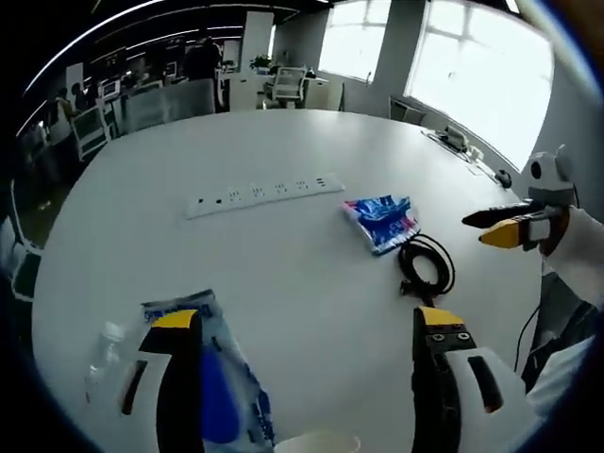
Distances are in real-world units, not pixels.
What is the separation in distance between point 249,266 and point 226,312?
67 mm

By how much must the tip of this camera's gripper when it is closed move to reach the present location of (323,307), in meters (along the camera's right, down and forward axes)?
(0.020, 0.046, 0.092)

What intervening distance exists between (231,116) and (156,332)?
0.77 metres

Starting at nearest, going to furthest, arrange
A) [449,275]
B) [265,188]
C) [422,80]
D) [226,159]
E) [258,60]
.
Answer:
[449,275] < [265,188] < [226,159] < [422,80] < [258,60]

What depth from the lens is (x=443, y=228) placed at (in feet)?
1.18

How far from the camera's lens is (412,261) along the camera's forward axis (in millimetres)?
270

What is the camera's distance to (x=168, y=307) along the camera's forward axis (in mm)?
159

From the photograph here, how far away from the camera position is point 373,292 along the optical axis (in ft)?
0.78

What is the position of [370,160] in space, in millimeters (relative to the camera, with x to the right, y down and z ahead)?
(170, -173, 508)

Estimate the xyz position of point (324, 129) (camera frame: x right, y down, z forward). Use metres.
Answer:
(0.054, -0.323, 0.628)

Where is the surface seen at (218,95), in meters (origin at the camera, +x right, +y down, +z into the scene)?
(-1.224, -1.743, 2.093)

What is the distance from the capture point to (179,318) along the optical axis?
0.264ft

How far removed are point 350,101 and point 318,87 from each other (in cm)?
58.1

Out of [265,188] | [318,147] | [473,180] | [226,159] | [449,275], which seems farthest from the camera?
[473,180]

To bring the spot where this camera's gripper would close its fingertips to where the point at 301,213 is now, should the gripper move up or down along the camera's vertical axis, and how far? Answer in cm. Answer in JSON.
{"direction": "up", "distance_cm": 6.7}

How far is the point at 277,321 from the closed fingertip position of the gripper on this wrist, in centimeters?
9.6

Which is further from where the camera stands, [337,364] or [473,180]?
[473,180]

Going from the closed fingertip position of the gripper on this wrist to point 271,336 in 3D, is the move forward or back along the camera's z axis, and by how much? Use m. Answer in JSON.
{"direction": "forward", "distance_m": 0.059}

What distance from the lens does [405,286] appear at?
0.766ft

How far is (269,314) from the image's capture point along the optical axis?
200 mm

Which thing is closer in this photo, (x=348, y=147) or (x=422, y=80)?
(x=348, y=147)

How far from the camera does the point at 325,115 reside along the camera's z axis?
785 mm

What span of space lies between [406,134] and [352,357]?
1.01m

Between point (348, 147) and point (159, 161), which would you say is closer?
point (159, 161)

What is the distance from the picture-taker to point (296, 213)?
1.043 ft

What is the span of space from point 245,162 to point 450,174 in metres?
0.73

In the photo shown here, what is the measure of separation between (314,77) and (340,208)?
3237 millimetres
